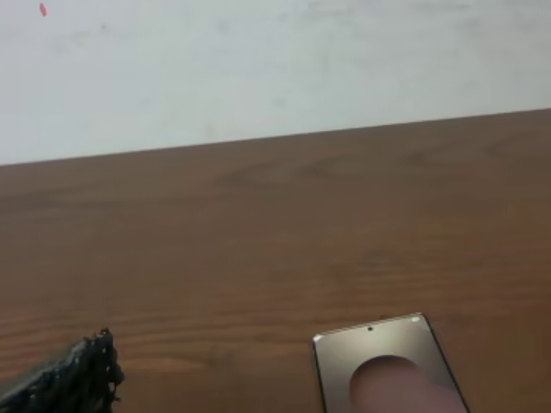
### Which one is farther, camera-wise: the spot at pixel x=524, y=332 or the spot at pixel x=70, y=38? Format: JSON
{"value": "spot at pixel x=70, y=38"}

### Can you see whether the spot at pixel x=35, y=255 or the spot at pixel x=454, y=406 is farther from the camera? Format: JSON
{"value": "spot at pixel x=35, y=255"}

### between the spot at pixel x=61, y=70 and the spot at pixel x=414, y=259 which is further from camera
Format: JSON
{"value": "spot at pixel x=61, y=70"}

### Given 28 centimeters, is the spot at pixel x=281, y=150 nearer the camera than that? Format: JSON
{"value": false}

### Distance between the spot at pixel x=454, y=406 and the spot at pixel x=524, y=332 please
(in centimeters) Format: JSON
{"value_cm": 7.7}

